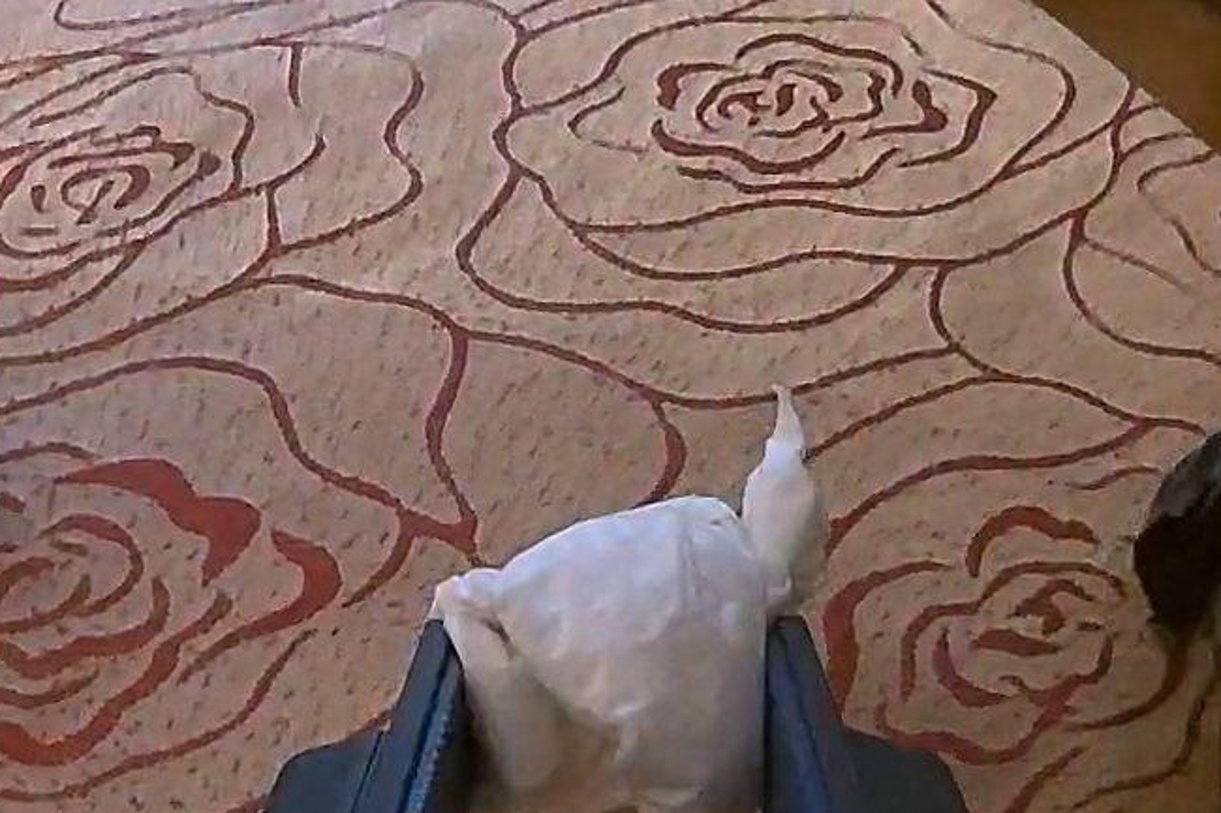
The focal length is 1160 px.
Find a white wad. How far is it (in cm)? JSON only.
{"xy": [624, 680], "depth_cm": 10.4}
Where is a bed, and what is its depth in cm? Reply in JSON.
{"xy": [416, 177], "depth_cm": 22.4}
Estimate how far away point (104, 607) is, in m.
0.156
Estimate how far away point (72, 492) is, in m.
0.169
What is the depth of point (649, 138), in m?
0.237
